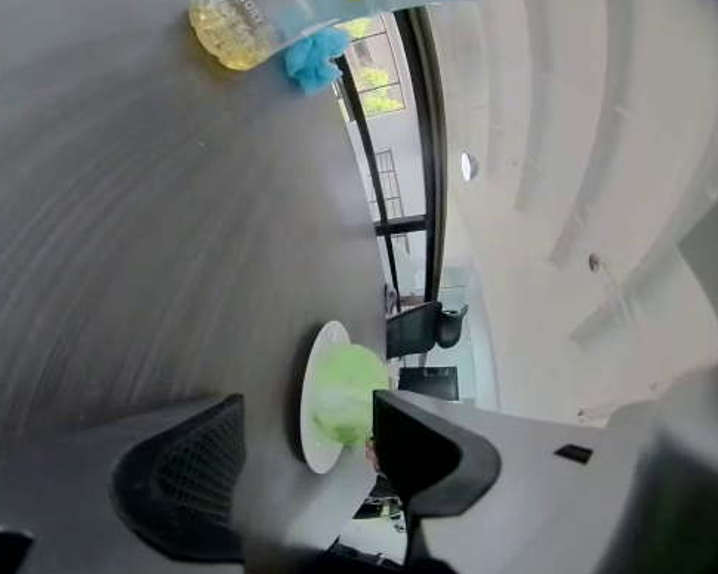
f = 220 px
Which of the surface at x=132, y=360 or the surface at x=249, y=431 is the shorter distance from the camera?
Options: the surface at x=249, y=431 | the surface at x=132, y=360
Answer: the surface at x=132, y=360
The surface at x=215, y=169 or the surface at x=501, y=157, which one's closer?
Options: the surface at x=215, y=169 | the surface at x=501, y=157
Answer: the surface at x=215, y=169
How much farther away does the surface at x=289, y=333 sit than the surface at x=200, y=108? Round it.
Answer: 3 inches
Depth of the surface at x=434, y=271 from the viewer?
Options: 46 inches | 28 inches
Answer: 46 inches
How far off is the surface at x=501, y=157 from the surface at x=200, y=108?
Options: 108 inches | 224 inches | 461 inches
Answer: 224 inches
